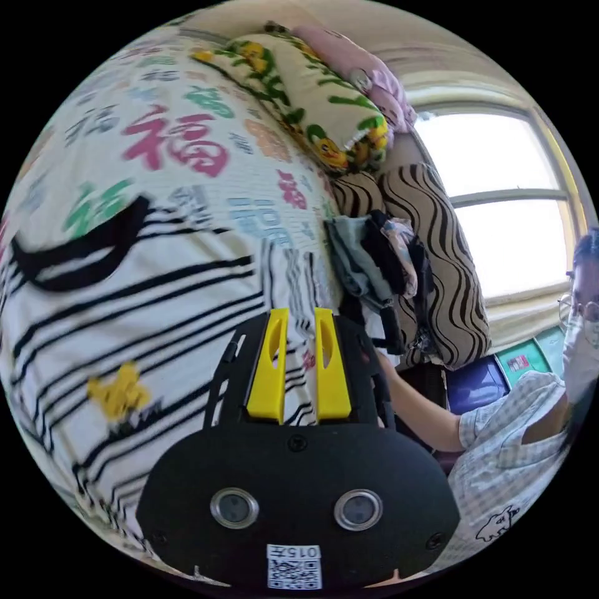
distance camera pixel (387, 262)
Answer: 54.5 centimetres
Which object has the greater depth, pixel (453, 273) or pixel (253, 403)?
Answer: pixel (453, 273)
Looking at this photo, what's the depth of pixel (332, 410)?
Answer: 6.2 centimetres
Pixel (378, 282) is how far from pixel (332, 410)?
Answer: 56.5 centimetres
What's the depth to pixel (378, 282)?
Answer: 55.8 centimetres
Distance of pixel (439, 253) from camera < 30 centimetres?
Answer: no
